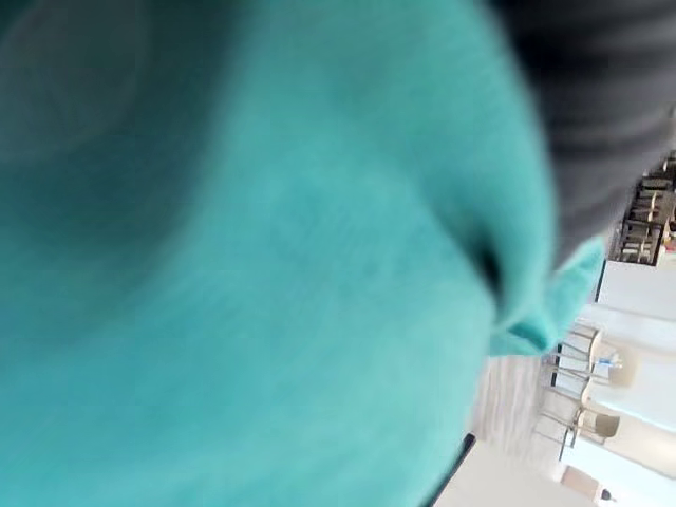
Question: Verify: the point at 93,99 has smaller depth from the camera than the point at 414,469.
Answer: Yes.

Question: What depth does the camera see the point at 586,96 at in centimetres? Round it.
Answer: The point at 586,96 sits about 5 centimeters away.

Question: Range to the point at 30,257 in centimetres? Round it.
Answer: The camera is 4 centimeters from the point at 30,257.

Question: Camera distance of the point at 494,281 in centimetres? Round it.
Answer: Close to 7 centimeters.

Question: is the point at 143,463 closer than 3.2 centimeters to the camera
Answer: No.

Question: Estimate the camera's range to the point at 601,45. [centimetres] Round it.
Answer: 5 centimeters or so.

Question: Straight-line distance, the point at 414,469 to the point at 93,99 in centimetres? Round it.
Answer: Approximately 9 centimeters.

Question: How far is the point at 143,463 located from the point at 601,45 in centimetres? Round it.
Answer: Close to 9 centimeters.

